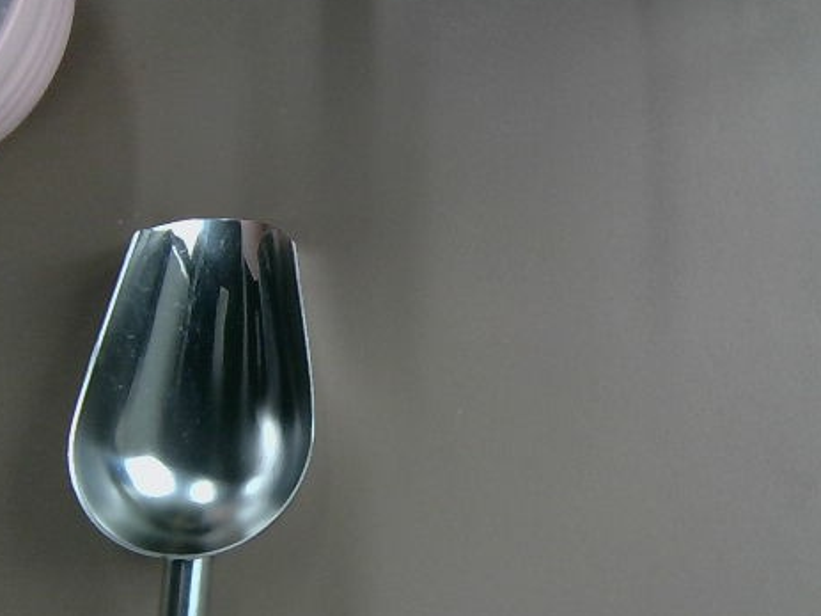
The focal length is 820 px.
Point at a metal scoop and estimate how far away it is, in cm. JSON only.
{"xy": [192, 421], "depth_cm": 35.0}
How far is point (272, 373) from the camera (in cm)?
36.0
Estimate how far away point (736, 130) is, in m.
0.394
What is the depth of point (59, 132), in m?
0.376
